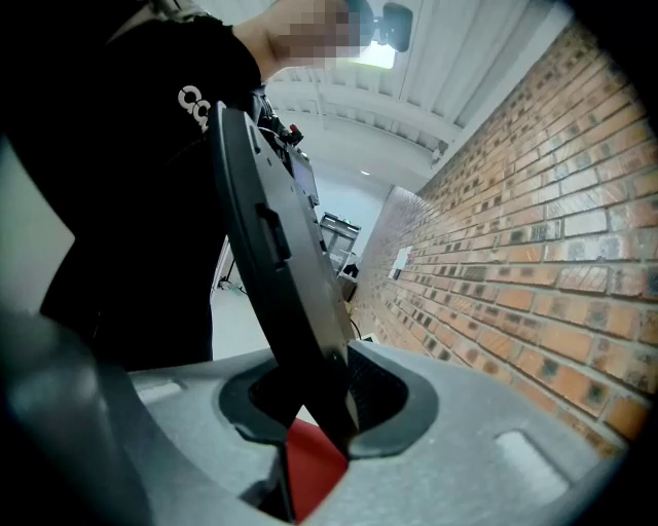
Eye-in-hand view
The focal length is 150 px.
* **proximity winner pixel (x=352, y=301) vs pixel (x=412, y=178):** pixel (x=412, y=178)
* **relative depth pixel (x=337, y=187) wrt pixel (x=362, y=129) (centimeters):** 325
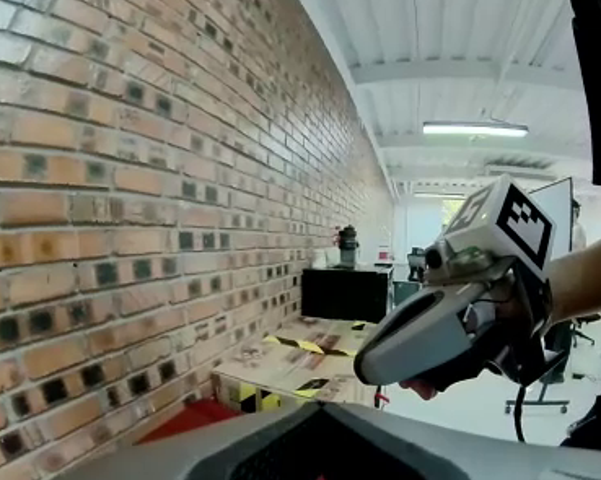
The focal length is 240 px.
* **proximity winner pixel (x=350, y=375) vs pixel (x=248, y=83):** pixel (x=350, y=375)
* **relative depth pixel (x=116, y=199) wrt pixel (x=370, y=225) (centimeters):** -265
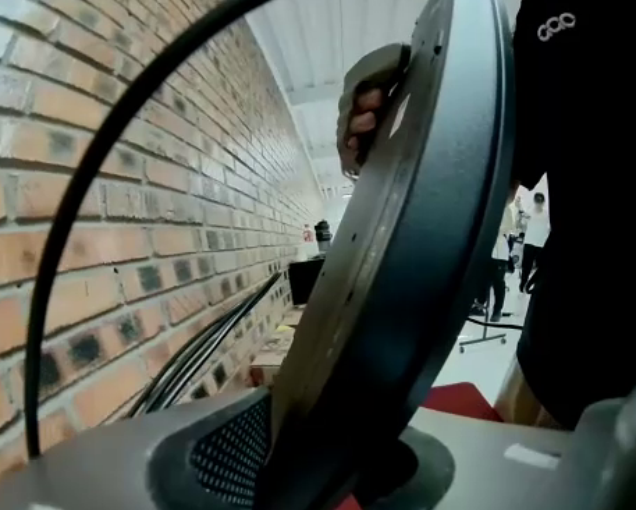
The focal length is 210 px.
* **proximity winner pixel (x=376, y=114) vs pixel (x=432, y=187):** pixel (x=432, y=187)
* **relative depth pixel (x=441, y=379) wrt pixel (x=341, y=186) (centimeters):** -388
